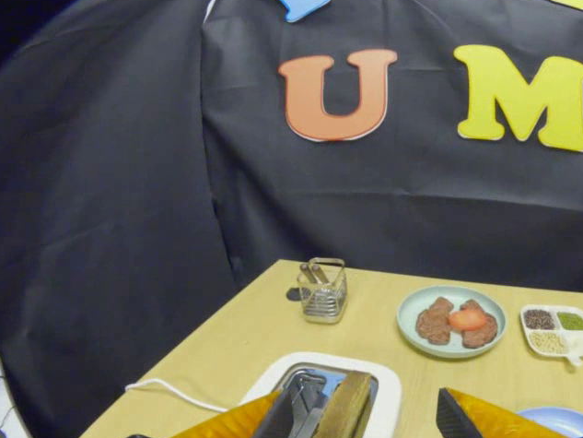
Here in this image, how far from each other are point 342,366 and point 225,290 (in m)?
0.825

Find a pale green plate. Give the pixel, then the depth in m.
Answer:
(411, 325), 0.453 m

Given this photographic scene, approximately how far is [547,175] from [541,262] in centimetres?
26.7

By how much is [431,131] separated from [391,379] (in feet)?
2.145

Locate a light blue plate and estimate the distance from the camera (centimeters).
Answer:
(567, 420), 14.8 centimeters

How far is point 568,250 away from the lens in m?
0.507

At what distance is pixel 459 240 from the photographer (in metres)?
0.659

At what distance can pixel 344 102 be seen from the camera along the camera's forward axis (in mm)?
718

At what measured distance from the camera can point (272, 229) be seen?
899 millimetres

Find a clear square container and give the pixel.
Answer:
[323,291]

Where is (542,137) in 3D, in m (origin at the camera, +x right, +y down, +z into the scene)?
(0.570, -0.266, 0.499)

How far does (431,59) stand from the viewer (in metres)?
0.588

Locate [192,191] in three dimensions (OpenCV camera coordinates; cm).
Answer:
(-30.8, -10.5, 88.0)

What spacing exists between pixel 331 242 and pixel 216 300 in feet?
1.480

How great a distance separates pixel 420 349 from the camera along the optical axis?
387 millimetres

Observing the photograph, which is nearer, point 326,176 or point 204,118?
point 326,176

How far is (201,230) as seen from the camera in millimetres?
909

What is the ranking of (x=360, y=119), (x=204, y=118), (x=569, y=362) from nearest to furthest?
(x=569, y=362), (x=360, y=119), (x=204, y=118)

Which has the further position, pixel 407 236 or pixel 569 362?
pixel 407 236

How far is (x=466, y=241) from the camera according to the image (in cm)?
65.0
